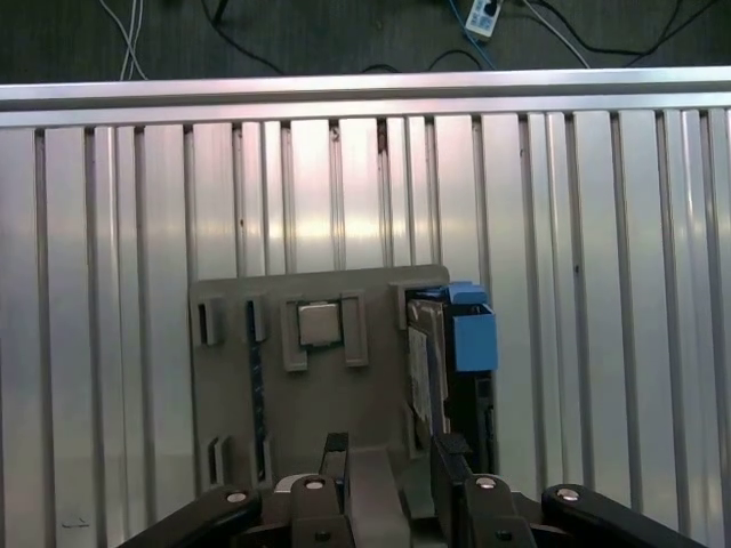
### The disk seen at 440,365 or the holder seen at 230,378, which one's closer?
The disk.

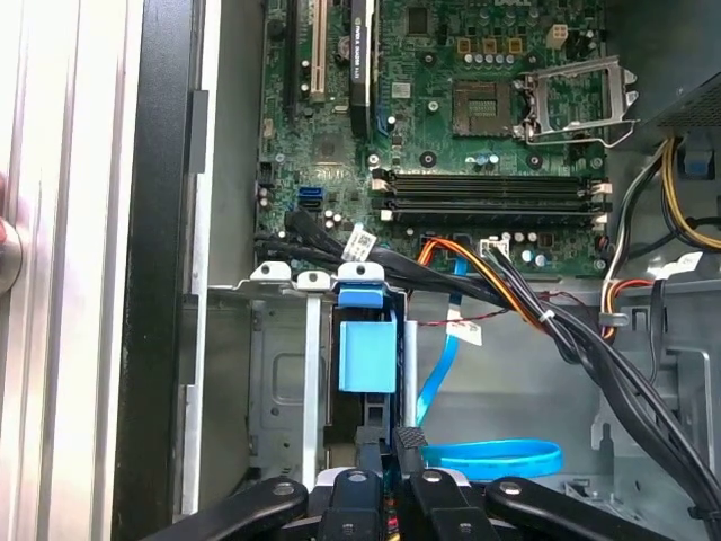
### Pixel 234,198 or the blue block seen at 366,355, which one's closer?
The blue block seen at 366,355.

